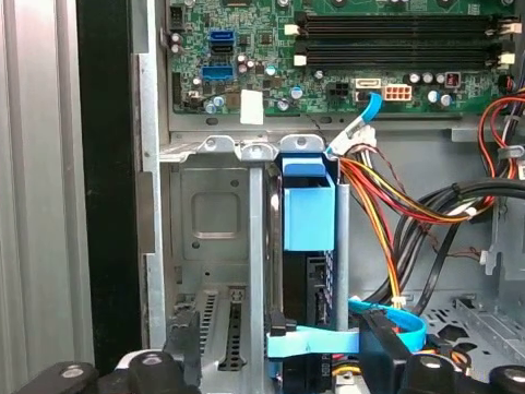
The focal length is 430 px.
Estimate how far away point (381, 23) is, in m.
0.30
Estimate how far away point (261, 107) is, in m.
0.26
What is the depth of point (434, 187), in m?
0.33
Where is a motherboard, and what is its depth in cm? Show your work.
Position in the image: (311, 3)
Endpoints: (169, 7), (513, 7)
Size in pixels = 513 - 169 = 344 px
Physical size ≈ 24.3 cm
Depth = focal length · physical size / size in pixels = 430 · 24.3 / 344 = 30.4 cm
